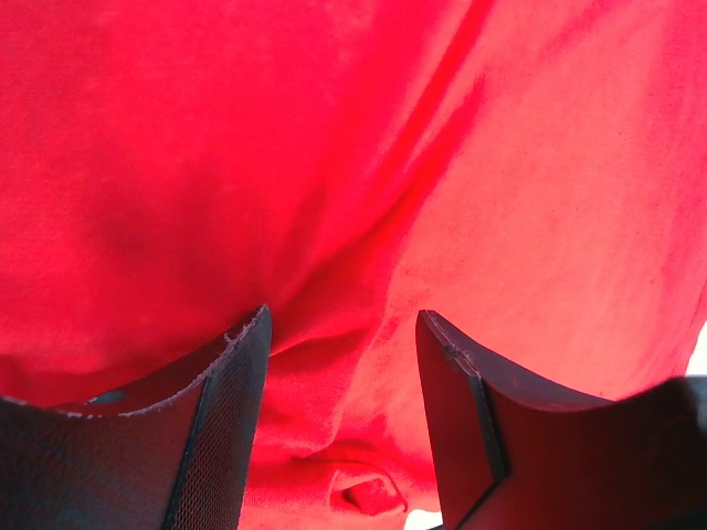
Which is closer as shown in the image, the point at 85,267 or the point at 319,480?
the point at 85,267

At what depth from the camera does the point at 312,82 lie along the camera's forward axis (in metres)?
0.127

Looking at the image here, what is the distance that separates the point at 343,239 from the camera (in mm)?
149

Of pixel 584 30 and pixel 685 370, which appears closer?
pixel 584 30

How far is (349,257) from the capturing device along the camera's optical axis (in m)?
0.151

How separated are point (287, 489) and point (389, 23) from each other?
0.154 m

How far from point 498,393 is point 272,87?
0.322ft

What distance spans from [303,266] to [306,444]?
6.3 centimetres

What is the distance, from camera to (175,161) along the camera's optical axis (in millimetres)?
112

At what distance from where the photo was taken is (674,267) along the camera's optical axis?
0.303 meters

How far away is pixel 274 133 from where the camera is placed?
4.92 inches

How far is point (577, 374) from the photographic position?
0.886 feet

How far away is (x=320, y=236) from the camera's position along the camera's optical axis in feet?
0.471

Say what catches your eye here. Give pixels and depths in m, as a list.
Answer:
- red shirt (354, 166): 0.141 m

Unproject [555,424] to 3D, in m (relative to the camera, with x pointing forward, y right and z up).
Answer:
(0.053, 0.025, -0.019)

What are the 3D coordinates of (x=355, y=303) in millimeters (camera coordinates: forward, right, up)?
(151, 0, -12)

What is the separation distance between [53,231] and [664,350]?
1.323ft
